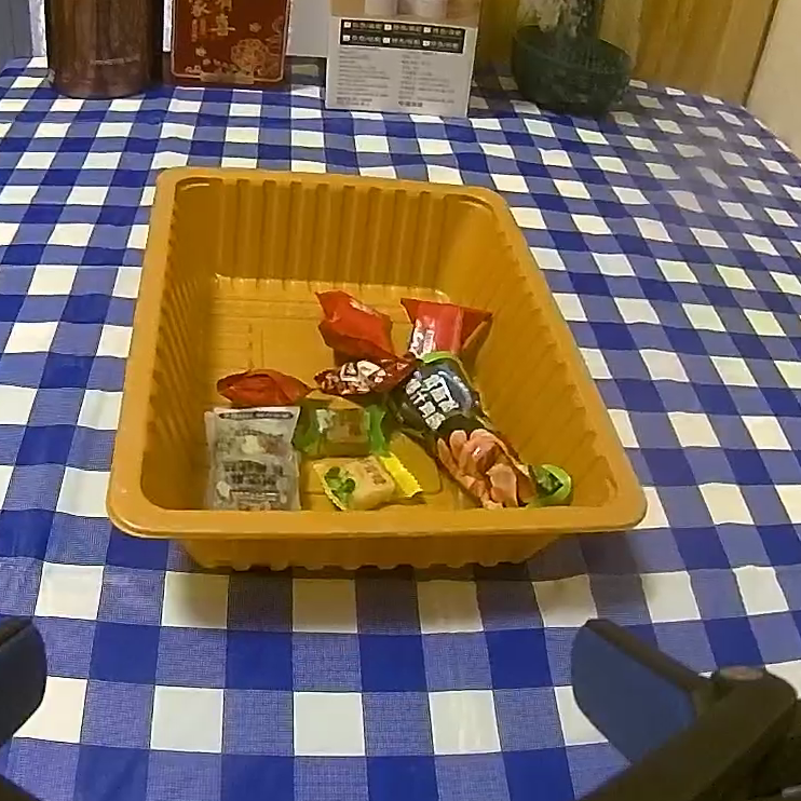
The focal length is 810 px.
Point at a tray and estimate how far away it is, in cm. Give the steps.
Location: (160, 352)
Edge pixels: (125, 369), (589, 373)
Apparent span = sqrt((589 - 125)**2 + (373 - 369)**2) = 464 px
Actual span ~ 21.2 cm
Distance from the camera = focal length * actual span / apparent span = 810 * 21.2 / 464 = 37.0 cm
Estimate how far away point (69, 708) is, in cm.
29.2
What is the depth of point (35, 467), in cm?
37.6
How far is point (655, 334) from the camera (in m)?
0.490
